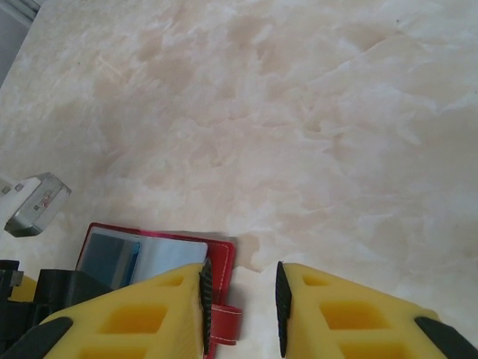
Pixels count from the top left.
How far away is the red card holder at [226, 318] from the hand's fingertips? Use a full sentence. The gap between the jaw tips and the red card holder at [226, 318] is about 0.15 meters.
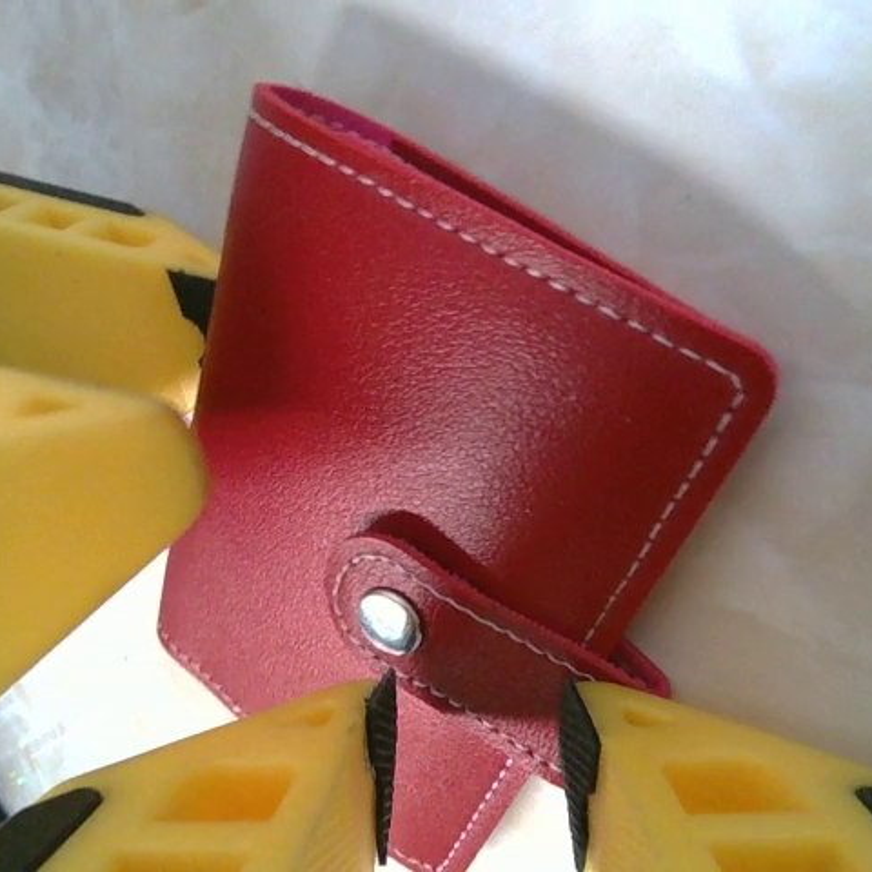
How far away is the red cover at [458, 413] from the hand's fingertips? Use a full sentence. The gap between the jaw tips and the red cover at [458, 413] is about 0.04 meters.
